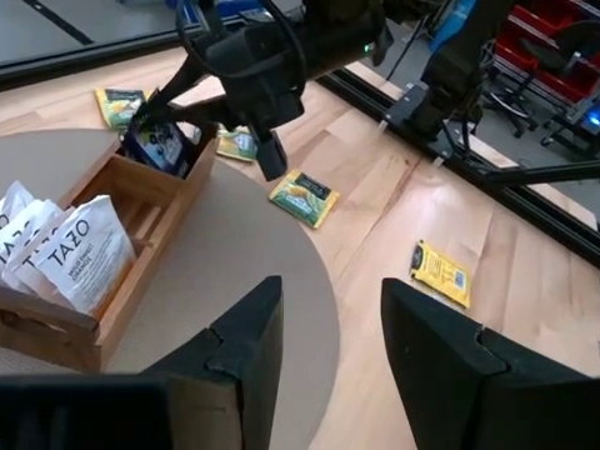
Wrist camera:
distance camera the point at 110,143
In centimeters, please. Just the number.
41.8
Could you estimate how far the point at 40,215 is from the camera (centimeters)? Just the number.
25.2
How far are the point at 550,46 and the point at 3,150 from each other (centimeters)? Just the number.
399.9
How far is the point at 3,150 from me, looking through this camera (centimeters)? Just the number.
36.2
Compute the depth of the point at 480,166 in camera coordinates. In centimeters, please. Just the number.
65.5
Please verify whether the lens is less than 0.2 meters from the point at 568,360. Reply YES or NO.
NO
